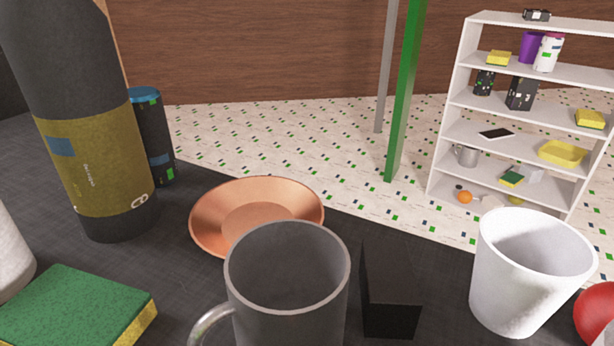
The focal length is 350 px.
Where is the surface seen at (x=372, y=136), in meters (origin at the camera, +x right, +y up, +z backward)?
(0.397, 0.218, -2.130)

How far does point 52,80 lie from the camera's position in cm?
30.4

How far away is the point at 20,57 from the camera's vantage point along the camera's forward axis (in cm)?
29.3

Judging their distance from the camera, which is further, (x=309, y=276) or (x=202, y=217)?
(x=202, y=217)

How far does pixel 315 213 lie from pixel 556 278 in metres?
0.24

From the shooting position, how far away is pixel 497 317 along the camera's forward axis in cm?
30.2

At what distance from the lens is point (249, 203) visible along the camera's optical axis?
465 millimetres

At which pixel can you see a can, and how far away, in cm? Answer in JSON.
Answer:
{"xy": [155, 134], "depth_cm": 45.7}

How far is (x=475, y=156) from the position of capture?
1497mm

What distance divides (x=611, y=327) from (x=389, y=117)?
2.26 m

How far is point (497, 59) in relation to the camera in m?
1.25

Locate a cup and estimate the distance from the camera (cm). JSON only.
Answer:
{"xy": [519, 288], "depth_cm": 27.1}

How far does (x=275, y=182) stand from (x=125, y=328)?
0.25 meters

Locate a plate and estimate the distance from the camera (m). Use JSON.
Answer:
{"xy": [249, 209], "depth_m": 0.454}

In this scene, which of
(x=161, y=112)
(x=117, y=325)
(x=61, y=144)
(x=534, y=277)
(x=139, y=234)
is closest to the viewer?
(x=534, y=277)

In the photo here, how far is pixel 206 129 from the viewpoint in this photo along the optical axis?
220.7 centimetres

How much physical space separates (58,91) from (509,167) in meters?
1.63

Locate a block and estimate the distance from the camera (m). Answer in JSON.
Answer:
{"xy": [388, 290], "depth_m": 0.293}

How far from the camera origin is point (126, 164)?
0.37 metres

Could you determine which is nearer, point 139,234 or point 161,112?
point 139,234

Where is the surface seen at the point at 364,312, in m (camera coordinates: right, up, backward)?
(0.051, -0.125, -0.315)
